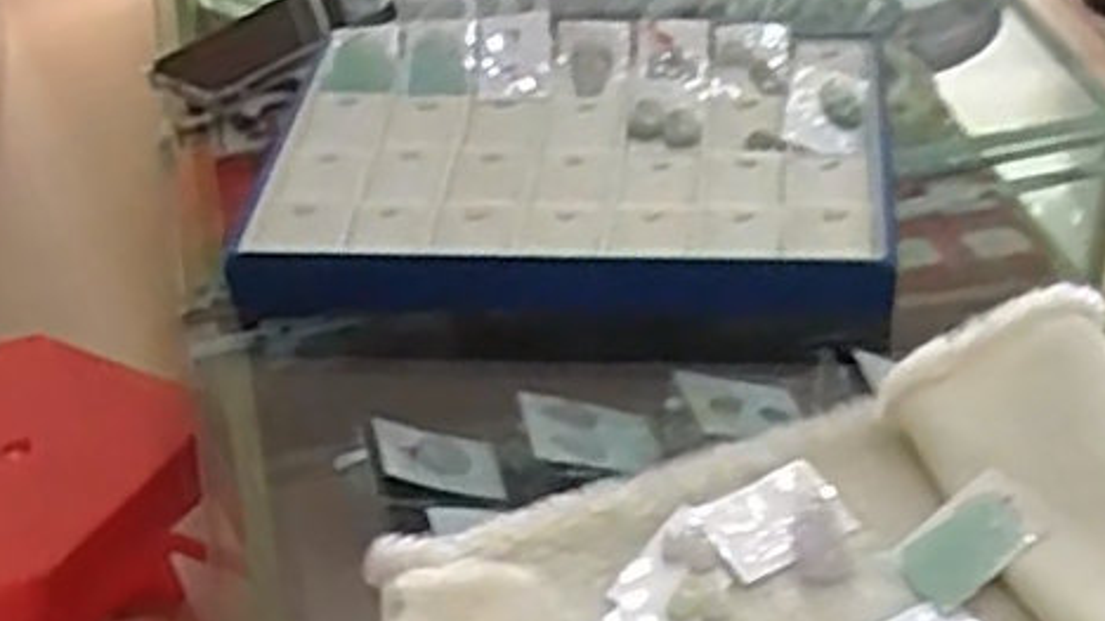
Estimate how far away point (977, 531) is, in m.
0.640
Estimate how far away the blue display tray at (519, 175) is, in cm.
86.9
